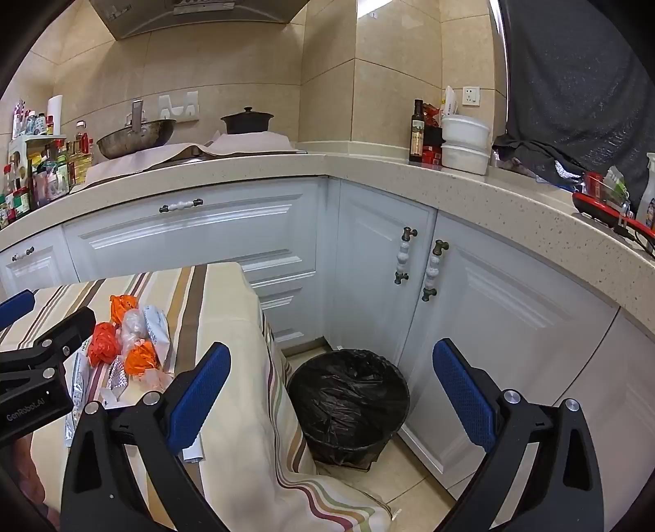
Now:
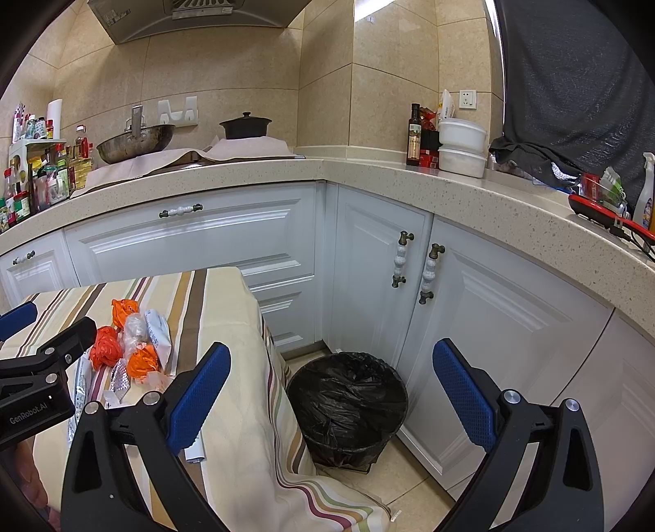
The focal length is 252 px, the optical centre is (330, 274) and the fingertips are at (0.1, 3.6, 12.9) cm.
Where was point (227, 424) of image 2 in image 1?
[225, 422]
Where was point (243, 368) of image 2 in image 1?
[243, 364]
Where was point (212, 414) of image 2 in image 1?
[212, 414]
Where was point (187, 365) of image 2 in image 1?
[186, 363]
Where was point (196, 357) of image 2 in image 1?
[195, 355]
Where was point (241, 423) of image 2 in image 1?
[240, 421]
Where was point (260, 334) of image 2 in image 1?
[260, 330]
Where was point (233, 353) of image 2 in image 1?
[233, 351]
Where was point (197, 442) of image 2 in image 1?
[196, 441]
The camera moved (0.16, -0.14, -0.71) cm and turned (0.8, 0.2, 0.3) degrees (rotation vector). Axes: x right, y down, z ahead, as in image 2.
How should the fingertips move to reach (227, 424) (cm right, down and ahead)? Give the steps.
Same point in image 1: (225, 422)
Lens distortion: too large to triangulate
Estimated depth ≈ 21.0 cm
Right of the camera ≈ -10.7 cm
Down from the camera ≈ 15.5 cm
Offset = (right, down, depth) − fingertips = (-10.7, 15.5, 21.0) − (0.1, 3.6, 12.9) = (-10.8, 11.9, 8.1) cm
Is that point where the fingertips would close? no
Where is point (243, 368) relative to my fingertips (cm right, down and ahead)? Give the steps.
Same point in image 1: (243, 364)
Lens distortion: small
Corrected for the turn = (243, 364) rotated by (-0.8, -0.2, -0.3) degrees = (242, 369)
Parallax in x = 242 − 243 = -1 px, too small to triangulate
Estimated depth ≈ 28.4 cm
Right of the camera ≈ -10.8 cm
Down from the camera ≈ 11.6 cm
Offset = (right, down, depth) − fingertips = (-10.8, 11.6, 28.4) − (0.1, 3.6, 12.9) = (-10.9, 8.0, 15.5) cm
Is that point where the fingertips would close? no
